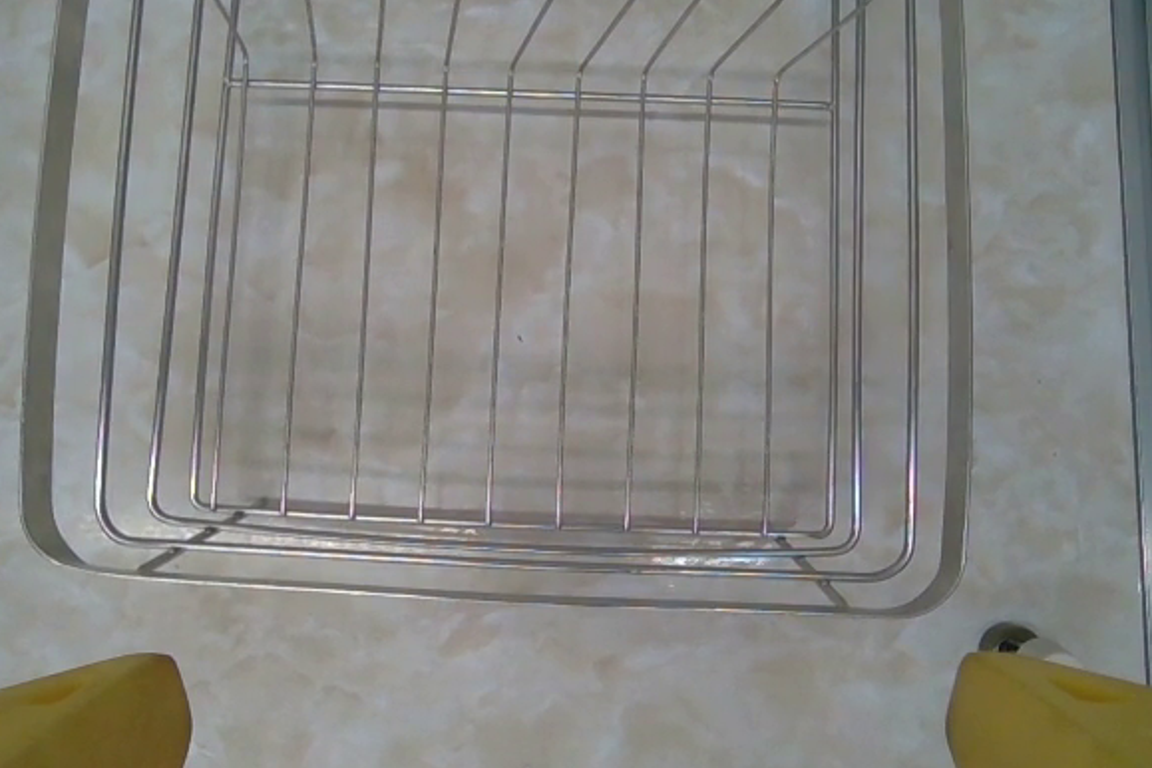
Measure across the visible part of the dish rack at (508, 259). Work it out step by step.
Actual span ≈ 44.2 cm
Opposite edges: (34, 237), (967, 265)
Span in pixels = √((967 − 34)² + (265 − 237)²) = 933 px
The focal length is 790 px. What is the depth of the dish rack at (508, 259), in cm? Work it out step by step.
Distance from the camera = focal length × actual span / span in pixels = 790 × 44.2 / 933 = 37.4 cm
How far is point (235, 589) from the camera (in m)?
0.360
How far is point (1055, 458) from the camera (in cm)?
36.5
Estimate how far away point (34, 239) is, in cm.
36.6
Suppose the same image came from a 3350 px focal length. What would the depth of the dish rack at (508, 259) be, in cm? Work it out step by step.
Distance from the camera = focal length × actual span / span in pixels = 3350 × 44.2 / 933 = 158.7 cm
